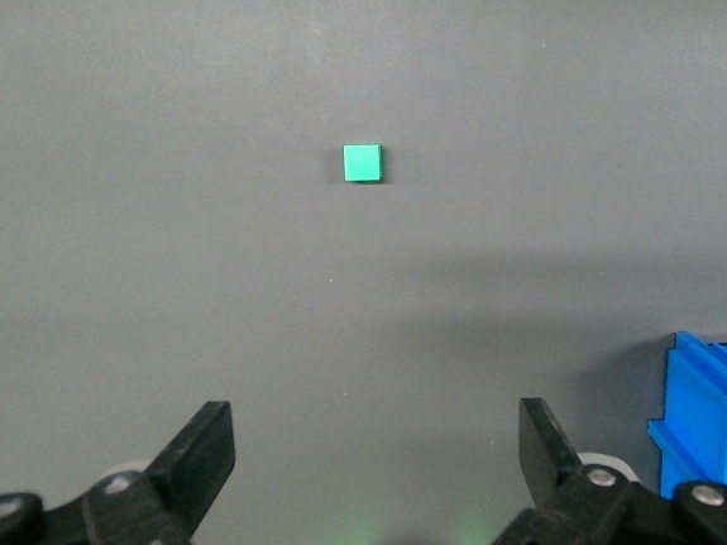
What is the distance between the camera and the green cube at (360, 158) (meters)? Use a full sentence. From the lens, the green cube at (360, 158) is about 0.501 m away.
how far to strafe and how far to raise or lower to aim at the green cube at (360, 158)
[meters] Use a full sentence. Getting the TCP in line with the green cube at (360, 158) takes 0.039 m to the left and 0.122 m up.
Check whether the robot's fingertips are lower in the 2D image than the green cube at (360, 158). Yes.
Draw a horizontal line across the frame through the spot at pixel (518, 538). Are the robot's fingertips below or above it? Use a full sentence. In the frame, the robot's fingertips are above the spot at pixel (518, 538).
